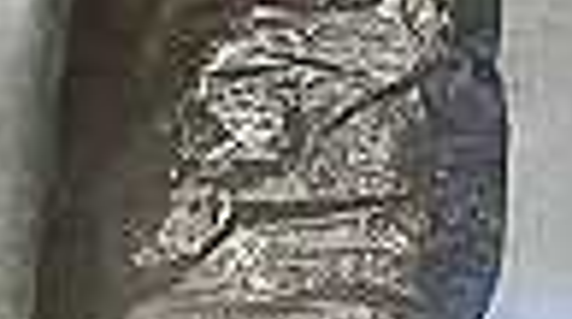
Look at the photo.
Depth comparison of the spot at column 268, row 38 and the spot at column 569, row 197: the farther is the spot at column 569, row 197.
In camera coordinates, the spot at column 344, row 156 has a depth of 11.1 inches.
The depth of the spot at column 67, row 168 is 10.4 inches.
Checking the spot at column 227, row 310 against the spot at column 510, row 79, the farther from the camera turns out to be the spot at column 510, row 79.
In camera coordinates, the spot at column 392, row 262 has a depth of 11.4 inches.
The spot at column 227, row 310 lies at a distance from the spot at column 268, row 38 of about 5.3 inches.
